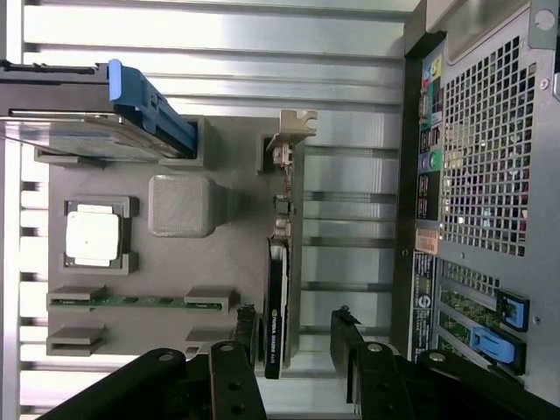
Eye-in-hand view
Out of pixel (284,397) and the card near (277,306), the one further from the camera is pixel (284,397).
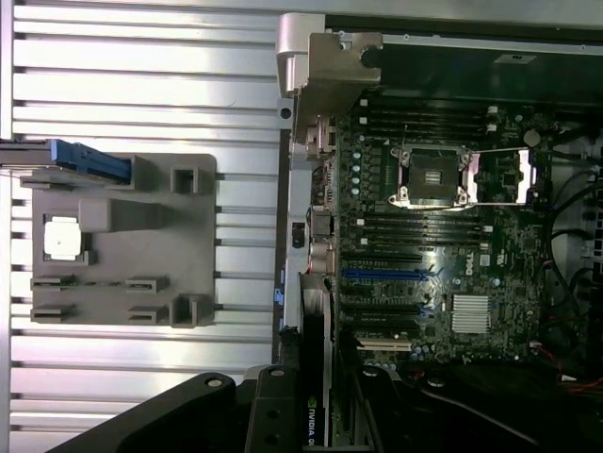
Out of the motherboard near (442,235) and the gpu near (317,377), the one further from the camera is the motherboard.
